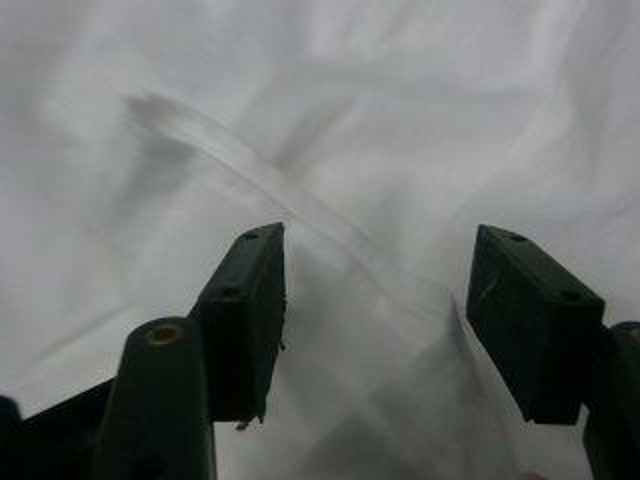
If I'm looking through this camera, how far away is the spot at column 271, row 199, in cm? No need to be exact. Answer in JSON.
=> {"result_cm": 18}
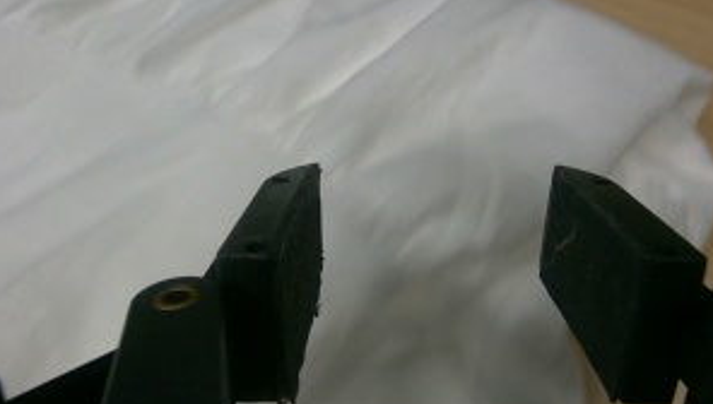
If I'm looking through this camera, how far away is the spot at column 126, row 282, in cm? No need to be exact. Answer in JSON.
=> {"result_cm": 19}
